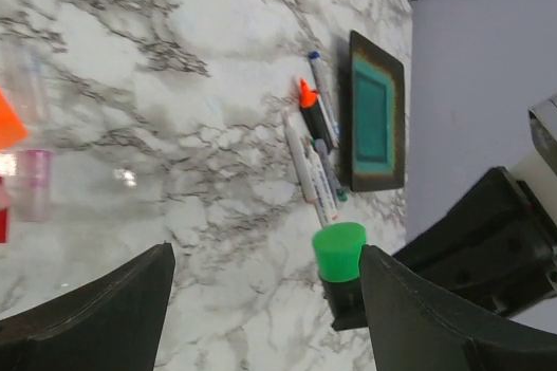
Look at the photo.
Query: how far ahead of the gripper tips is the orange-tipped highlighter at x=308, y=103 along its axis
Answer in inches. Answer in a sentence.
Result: The orange-tipped highlighter at x=308, y=103 lies ahead of the gripper tips, along the gripper axis, by 11.5 inches.
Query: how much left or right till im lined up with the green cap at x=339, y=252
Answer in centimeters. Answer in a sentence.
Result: The side offset from the fingertips to the green cap at x=339, y=252 works out to 3.3 centimeters to the right.
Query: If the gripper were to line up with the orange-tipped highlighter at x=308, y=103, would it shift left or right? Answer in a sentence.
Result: The lateral correction needed for the orange-tipped highlighter at x=308, y=103 is to the right.
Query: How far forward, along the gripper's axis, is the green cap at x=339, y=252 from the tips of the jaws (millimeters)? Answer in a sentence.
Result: The gripper's remaining advance to be level with the green cap at x=339, y=252 is 27 millimeters.
